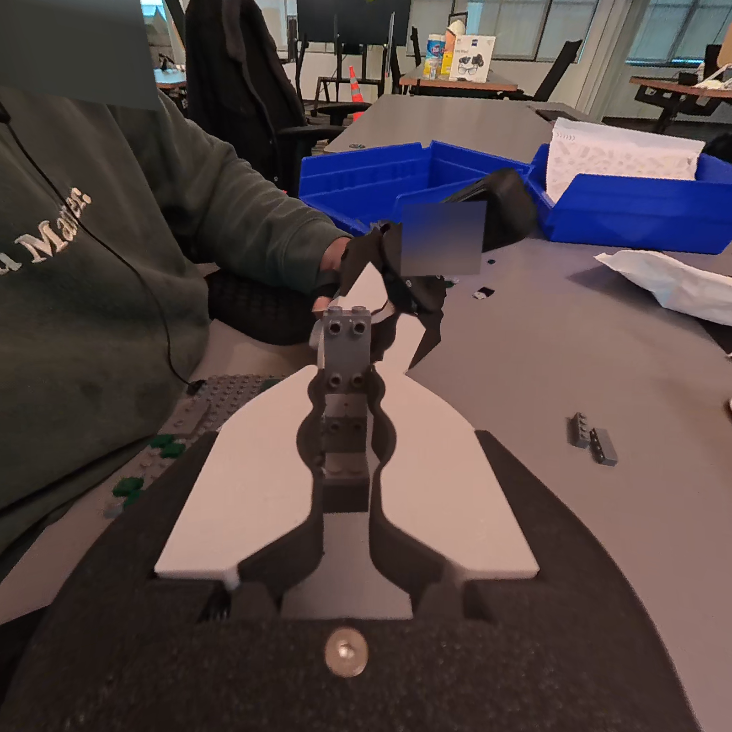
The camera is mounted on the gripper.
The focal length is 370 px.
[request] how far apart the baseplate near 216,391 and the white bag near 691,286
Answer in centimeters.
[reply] 53.4 cm.
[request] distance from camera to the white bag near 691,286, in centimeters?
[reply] 45.1 cm.
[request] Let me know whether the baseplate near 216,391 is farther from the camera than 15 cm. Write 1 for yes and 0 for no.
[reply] 1
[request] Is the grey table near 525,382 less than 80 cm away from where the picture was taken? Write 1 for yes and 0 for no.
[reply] 1
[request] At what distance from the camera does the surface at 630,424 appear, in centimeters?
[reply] 32.7 cm.
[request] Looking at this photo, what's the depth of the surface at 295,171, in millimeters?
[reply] 1257 mm.
